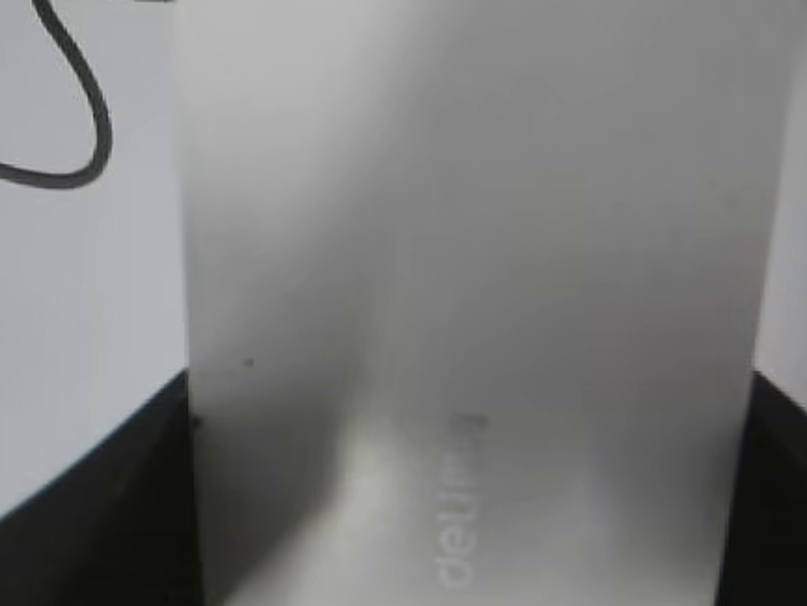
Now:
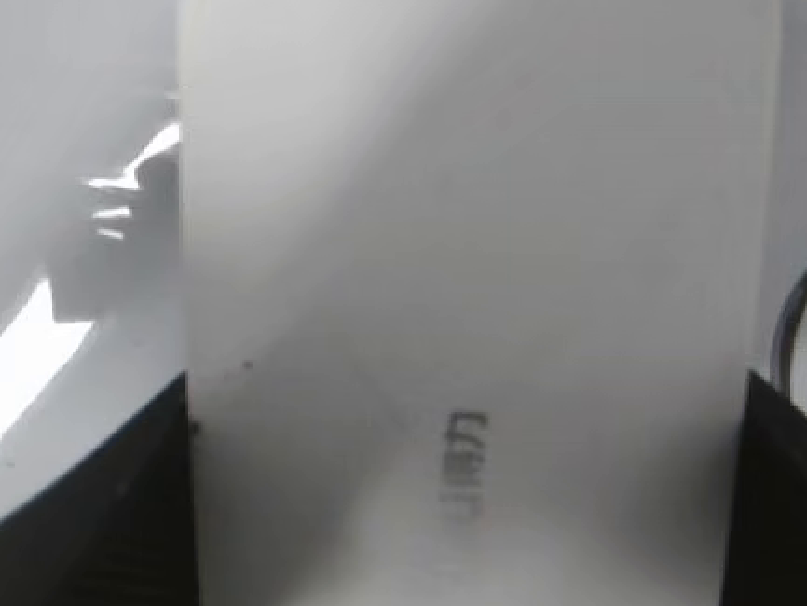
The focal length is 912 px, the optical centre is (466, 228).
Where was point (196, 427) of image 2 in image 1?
on the gripper
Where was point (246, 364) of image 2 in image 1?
moved
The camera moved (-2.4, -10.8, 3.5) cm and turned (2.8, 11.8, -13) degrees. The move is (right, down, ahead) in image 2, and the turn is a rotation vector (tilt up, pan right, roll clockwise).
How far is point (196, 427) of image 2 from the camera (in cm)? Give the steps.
Match in image 1: it moves with the camera, so can't triangulate
Depth by eye ≈ 10.0 cm
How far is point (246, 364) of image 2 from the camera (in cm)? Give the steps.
Match in image 1: it moved, so can't triangulate
Depth by eye ≈ 10.3 cm
